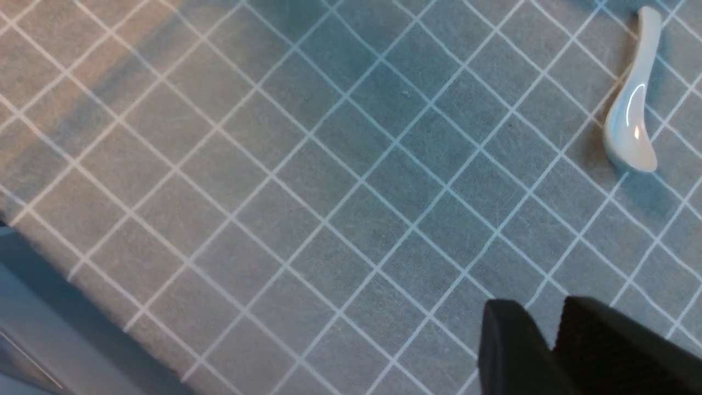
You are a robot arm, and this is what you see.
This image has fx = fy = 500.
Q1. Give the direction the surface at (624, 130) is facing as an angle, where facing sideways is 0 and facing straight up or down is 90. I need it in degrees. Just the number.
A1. 75

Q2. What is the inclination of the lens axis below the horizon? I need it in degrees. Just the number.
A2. 79

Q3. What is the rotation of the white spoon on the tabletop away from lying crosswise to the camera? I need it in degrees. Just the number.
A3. 75

